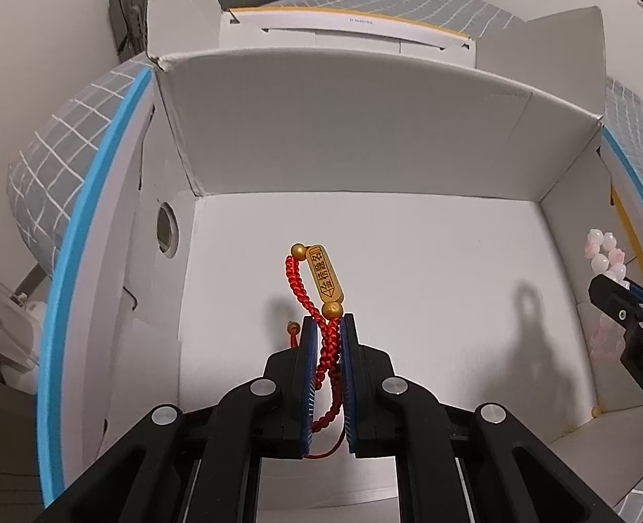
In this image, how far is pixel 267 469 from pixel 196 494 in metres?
0.14

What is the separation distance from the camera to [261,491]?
0.15m

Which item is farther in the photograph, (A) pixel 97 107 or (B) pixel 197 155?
(A) pixel 97 107

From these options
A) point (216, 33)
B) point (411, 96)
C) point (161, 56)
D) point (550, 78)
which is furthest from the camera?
point (216, 33)

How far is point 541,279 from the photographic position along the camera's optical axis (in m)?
0.23

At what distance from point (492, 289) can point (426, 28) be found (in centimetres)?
34.8

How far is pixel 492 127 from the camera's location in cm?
18.8

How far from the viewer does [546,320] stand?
21.0cm

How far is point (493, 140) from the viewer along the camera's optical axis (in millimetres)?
199

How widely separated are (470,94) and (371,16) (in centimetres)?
25.5

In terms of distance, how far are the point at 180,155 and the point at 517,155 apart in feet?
0.84

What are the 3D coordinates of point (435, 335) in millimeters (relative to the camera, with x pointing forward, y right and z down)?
(201, 76, 50)

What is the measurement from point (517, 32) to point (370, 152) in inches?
11.06

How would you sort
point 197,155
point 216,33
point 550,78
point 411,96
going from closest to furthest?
point 411,96
point 197,155
point 550,78
point 216,33

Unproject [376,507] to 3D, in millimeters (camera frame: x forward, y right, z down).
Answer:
(146, 32, 147)

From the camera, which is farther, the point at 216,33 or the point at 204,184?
the point at 216,33

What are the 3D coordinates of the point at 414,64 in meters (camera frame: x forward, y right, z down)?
(0.148, 0.052, -0.110)

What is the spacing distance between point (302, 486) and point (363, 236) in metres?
0.17

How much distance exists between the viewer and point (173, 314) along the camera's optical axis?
0.18 metres

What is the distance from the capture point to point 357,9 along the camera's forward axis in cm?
60.2

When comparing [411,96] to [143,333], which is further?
[411,96]

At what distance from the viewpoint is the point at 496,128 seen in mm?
189

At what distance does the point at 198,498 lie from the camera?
1.63 inches
